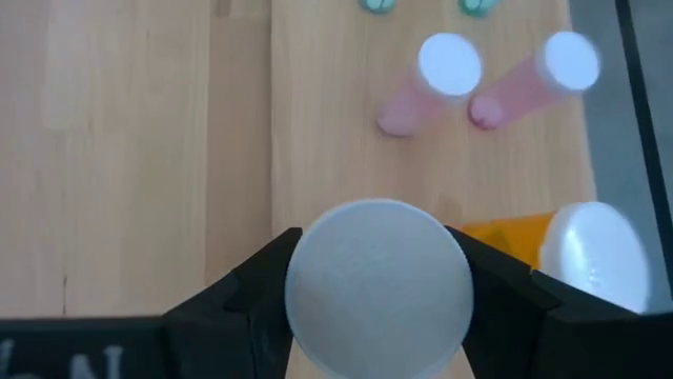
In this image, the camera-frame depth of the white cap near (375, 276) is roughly 0.075 metres.
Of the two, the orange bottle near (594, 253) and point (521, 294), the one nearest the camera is point (521, 294).
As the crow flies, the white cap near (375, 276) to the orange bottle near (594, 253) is 0.092 metres.
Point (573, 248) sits 0.116 metres from the camera.
